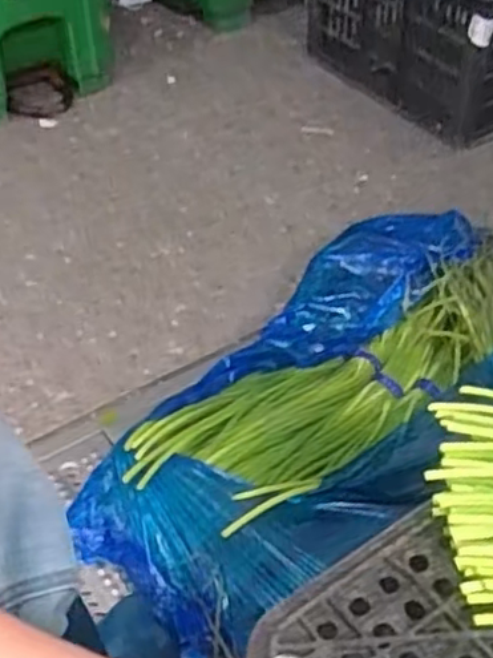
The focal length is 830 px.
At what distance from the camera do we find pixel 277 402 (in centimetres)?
95.6

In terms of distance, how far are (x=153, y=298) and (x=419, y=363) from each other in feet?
1.295

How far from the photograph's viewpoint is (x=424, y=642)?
1.735 ft

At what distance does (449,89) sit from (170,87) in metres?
0.542

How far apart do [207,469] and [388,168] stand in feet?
2.510

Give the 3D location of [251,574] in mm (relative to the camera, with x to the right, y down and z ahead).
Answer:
(5, 241, 798)

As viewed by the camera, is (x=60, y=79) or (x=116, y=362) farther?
(x=60, y=79)

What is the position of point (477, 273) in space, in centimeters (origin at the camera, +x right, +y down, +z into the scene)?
(27.7, -6.6, 99.0)

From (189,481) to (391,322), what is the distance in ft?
1.180

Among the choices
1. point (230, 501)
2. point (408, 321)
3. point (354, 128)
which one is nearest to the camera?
point (230, 501)

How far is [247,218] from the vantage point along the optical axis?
4.399 ft

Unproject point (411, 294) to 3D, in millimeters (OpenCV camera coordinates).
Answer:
(211, -44, 1057)

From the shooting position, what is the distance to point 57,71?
1616 millimetres

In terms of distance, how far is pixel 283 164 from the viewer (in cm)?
141.8

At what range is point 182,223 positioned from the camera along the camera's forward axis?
131.8cm

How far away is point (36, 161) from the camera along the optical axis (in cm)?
148.4

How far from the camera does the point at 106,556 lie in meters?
0.865

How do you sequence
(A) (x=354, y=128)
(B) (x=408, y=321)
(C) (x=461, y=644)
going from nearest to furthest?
(C) (x=461, y=644)
(B) (x=408, y=321)
(A) (x=354, y=128)

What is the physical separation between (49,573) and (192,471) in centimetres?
39.5

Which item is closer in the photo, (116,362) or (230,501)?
(230,501)

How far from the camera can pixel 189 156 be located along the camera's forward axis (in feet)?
4.802

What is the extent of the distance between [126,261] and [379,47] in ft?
2.372

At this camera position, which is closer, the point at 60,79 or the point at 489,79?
the point at 489,79
